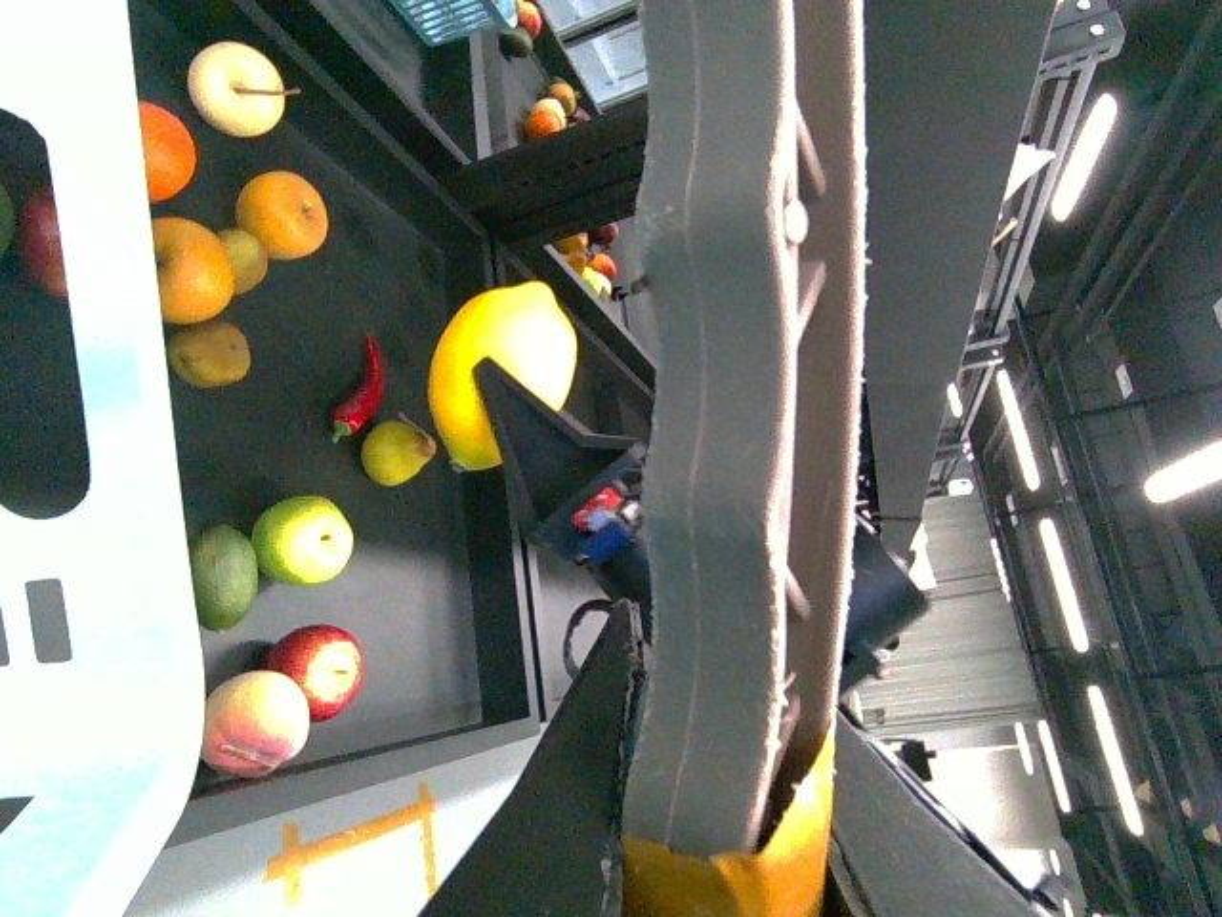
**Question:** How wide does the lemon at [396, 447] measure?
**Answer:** 72 mm

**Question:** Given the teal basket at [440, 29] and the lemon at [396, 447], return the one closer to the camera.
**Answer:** the lemon

